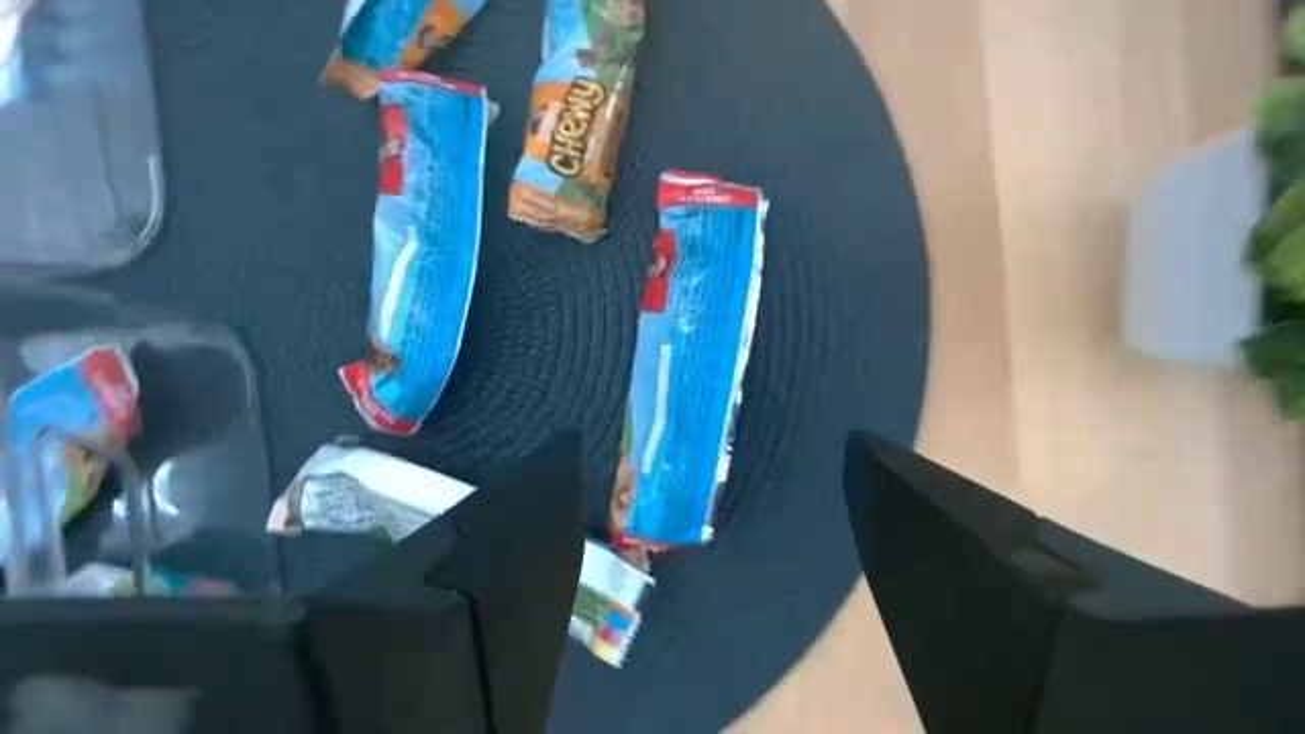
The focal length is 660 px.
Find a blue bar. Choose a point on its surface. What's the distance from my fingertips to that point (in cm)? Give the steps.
Where the fingertips would meet: pixel (714, 480), depth ~ 10.9 cm
Blue bar: pixel (686, 357), depth ~ 22.0 cm
Forward = object depth - fingertip depth = 22.0 - 10.9 = 11.1 cm
Right of the fingertips ~ 0.1 cm
Down from the fingertips ~ -2.2 cm
Distance = sqrt(forward**2 + right**2 + down**2) = sqrt(11.1**2 + 0.1**2 + (-2.2)**2) = 11.3 cm
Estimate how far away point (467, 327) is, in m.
0.249
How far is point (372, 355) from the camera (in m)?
0.228
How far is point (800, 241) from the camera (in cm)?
24.4
